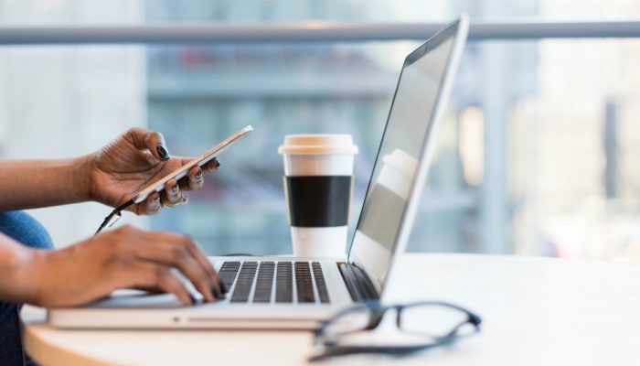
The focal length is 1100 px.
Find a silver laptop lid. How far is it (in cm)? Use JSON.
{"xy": [406, 153], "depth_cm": 95.0}
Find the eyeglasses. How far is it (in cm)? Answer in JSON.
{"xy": [408, 328], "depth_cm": 82.8}
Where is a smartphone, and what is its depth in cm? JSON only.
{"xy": [190, 165], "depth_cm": 110.6}
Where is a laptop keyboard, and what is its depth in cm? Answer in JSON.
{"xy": [276, 277], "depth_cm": 95.8}
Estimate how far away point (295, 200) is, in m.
1.229
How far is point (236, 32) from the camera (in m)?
1.523
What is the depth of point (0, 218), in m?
1.228
